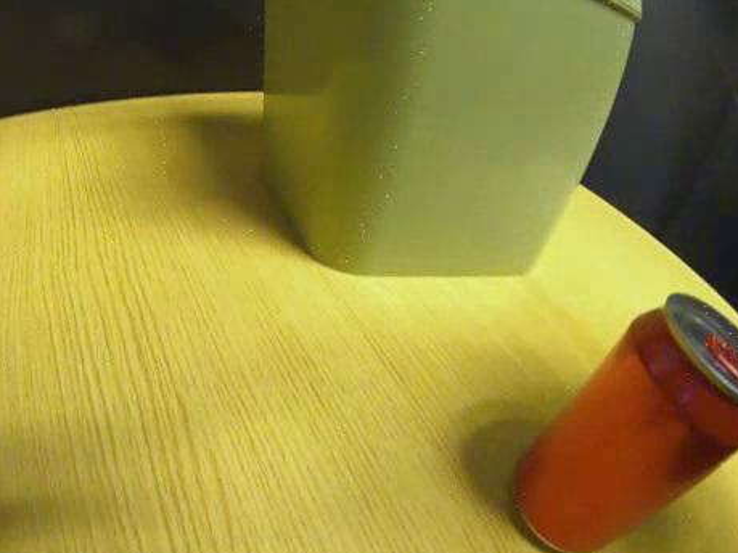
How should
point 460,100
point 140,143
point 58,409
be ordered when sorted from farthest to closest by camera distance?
point 140,143, point 460,100, point 58,409

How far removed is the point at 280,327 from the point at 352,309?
0.046m

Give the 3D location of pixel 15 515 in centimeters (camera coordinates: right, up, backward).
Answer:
(-12.4, -9.5, -13.2)

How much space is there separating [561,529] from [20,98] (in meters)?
0.630

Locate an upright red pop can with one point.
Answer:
(635, 423)

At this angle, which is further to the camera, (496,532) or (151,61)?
(151,61)

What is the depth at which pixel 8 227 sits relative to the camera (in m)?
0.282

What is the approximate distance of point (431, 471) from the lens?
20.8 cm

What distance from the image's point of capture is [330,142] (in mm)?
273

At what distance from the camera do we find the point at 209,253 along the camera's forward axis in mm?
299

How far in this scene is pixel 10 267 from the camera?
9.76 inches

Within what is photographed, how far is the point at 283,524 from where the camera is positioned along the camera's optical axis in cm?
16.7

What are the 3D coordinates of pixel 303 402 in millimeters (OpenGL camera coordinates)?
(-28, -63, -220)

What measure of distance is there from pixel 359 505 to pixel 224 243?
0.652 ft

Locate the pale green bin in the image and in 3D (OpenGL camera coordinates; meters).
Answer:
[434,81], at (0.040, 0.110, -0.240)

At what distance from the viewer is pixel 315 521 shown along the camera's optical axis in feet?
0.564

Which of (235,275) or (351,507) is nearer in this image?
(351,507)

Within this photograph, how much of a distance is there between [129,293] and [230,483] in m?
0.135

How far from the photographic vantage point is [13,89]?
1.429 ft
